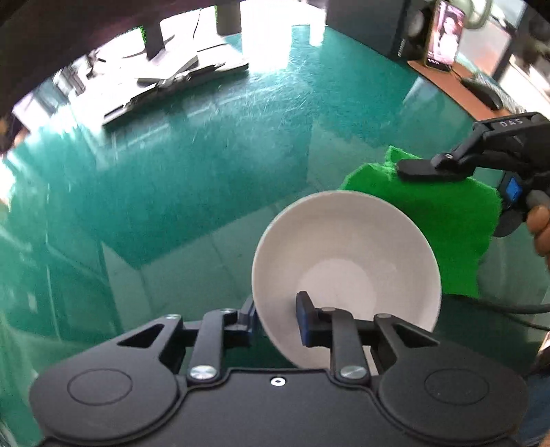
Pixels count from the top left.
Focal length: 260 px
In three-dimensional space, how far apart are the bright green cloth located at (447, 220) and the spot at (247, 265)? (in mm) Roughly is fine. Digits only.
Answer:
153
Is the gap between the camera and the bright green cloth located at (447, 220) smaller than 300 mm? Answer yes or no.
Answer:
Yes.
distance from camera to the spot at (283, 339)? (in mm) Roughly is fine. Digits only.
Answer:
120
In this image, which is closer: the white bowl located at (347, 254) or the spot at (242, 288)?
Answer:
white bowl located at (347, 254)
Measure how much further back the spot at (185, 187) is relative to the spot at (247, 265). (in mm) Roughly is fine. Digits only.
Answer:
29
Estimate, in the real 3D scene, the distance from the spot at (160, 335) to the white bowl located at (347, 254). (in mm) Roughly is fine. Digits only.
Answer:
106
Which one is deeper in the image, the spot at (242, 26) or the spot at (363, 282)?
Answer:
spot at (242, 26)
